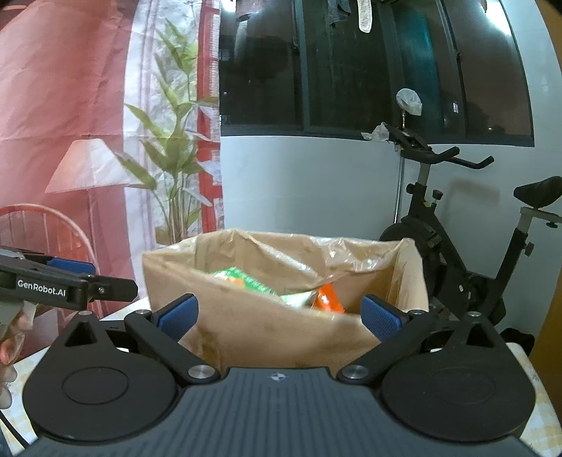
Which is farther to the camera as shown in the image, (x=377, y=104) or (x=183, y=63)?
(x=377, y=104)

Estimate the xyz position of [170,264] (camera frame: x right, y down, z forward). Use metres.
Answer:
(-0.109, 0.033, 0.250)

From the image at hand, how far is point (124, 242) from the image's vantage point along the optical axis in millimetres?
599

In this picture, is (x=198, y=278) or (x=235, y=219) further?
(x=235, y=219)

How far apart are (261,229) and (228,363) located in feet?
3.443

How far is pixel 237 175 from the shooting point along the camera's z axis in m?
1.178

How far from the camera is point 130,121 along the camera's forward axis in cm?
56.0

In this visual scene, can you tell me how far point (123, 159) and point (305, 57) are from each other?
1.247 metres

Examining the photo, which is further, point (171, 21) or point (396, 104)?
point (396, 104)

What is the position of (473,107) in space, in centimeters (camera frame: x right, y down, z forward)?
(109.3, -69.6, 103.9)

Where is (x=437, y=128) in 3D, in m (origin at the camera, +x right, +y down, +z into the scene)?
(1.023, -0.663, 1.371)

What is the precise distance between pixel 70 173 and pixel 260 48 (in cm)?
126.3

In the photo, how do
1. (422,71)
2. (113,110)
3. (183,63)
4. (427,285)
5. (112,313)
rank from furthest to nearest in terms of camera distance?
1. (422,71)
2. (427,285)
3. (183,63)
4. (112,313)
5. (113,110)

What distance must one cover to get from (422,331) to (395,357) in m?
0.019

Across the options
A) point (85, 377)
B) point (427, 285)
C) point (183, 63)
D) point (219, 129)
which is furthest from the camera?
point (427, 285)

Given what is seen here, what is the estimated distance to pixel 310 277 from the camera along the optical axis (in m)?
0.378

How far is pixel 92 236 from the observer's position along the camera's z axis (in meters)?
0.513

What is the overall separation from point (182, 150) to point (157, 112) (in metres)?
0.145

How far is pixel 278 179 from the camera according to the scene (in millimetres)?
1264

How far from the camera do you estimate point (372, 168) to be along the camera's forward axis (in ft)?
4.764

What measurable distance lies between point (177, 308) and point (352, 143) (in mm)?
1466

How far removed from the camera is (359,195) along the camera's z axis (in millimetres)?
1445

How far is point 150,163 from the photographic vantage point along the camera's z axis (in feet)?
2.108
